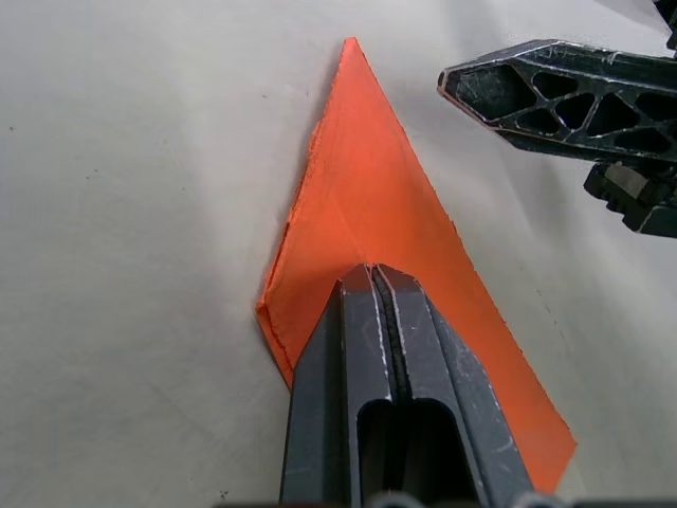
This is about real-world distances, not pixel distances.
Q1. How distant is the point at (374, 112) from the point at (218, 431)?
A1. 0.098 m

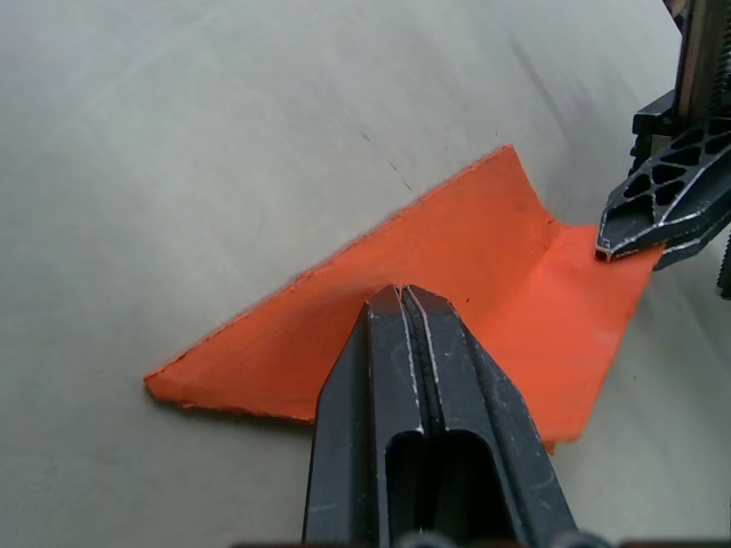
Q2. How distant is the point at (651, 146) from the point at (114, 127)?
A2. 0.183 m

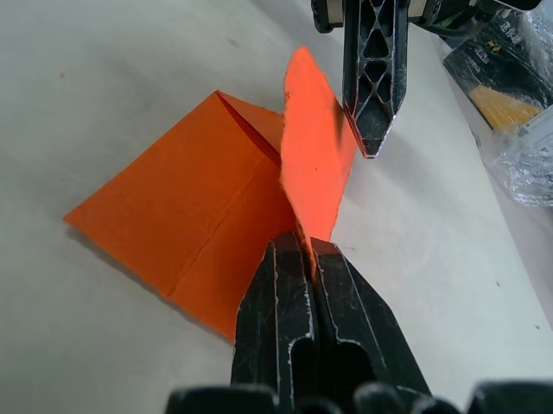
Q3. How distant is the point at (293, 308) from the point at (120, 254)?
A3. 0.056 m

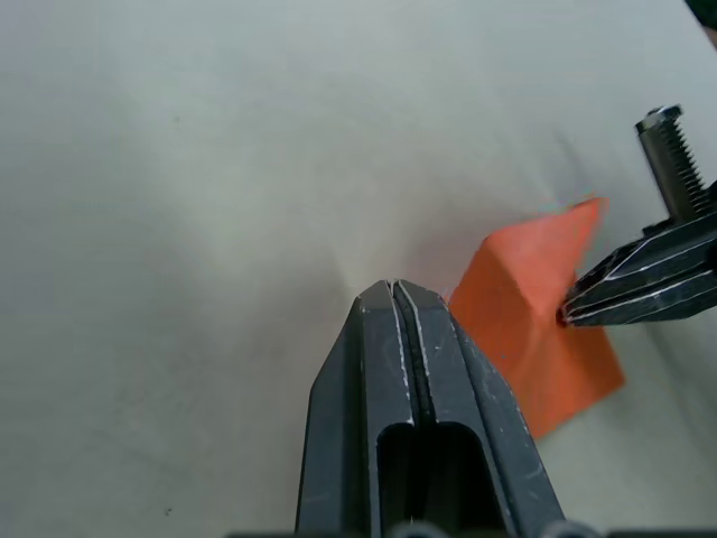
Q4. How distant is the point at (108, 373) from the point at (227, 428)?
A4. 0.026 m

